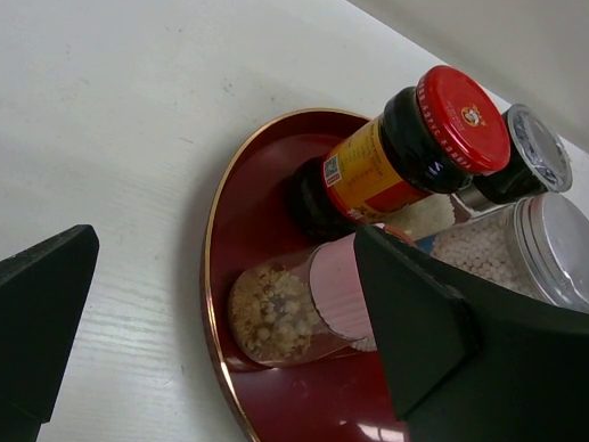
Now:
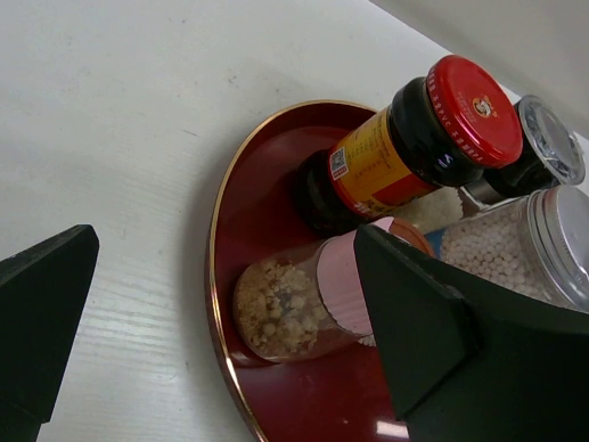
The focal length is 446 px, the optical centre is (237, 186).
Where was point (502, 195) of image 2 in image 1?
[492, 201]
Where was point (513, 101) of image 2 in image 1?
[501, 110]
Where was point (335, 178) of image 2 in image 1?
[329, 185]
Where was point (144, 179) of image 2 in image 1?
[140, 186]
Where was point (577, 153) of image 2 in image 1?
[564, 160]
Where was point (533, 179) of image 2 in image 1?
[522, 186]
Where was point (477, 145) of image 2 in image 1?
[466, 153]
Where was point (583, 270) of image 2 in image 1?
[568, 275]
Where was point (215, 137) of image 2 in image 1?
[211, 144]
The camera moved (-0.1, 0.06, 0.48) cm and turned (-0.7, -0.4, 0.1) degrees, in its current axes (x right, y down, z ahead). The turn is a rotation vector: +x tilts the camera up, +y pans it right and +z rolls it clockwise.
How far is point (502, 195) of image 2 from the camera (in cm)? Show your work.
In image 1: (492, 201)
Lens distortion: small
With the camera's turn undone = (492, 201) rotated by (0.7, 0.4, -0.1) degrees = (496, 195)
Disparity in x = 496 − 502 = -6 px, too small to triangulate
Estimated depth ≈ 28.5 cm
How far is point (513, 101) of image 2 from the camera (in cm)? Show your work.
In image 1: (501, 110)
Lens distortion: small
With the camera's turn undone = (501, 110) rotated by (0.7, 0.4, -0.1) degrees = (506, 104)
Disparity in x = 506 − 513 = -7 px, too small to triangulate
Estimated depth ≈ 60.3 cm
